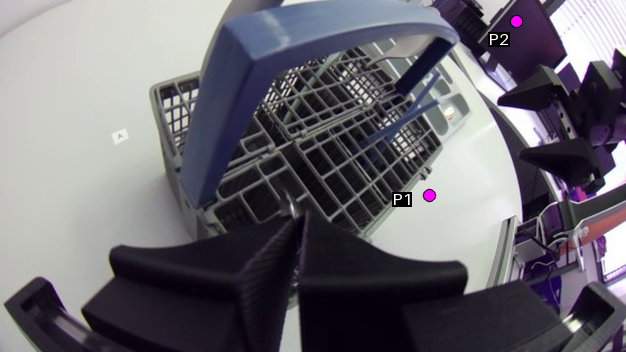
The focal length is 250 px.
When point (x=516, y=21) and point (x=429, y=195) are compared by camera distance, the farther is point (x=516, y=21).
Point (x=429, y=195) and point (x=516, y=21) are 1168 millimeters apart.
